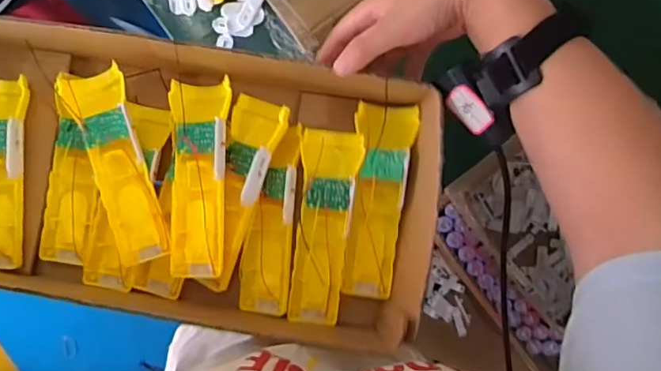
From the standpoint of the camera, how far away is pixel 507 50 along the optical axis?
35.4 centimetres

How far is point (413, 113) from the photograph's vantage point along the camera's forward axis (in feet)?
1.450

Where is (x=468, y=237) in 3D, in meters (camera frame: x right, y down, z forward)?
(0.149, 0.059, 0.580)

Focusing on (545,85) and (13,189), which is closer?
(545,85)

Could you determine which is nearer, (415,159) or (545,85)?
(545,85)

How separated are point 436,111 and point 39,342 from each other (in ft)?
4.355

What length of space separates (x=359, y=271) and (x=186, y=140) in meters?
0.182

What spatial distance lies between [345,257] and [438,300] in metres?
0.255

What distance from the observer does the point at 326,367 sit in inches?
14.92

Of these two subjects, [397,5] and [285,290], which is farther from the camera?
[285,290]

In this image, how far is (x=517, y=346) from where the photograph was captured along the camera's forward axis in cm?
58.5

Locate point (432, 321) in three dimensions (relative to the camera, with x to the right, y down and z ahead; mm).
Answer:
(125, 170, 645)

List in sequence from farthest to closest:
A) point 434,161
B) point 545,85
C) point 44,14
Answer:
1. point 44,14
2. point 434,161
3. point 545,85

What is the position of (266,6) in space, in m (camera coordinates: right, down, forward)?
(-0.081, -0.220, 0.651)

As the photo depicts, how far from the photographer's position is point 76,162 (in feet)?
1.371

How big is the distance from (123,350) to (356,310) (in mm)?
1135

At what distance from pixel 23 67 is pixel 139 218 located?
0.580 feet

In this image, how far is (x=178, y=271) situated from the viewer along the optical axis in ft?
1.316

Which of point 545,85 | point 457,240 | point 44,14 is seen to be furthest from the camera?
point 44,14

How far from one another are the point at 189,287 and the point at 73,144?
15.6 centimetres

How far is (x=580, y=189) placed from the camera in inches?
13.27

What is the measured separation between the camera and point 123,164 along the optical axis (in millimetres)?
411

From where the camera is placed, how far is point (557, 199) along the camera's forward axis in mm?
354
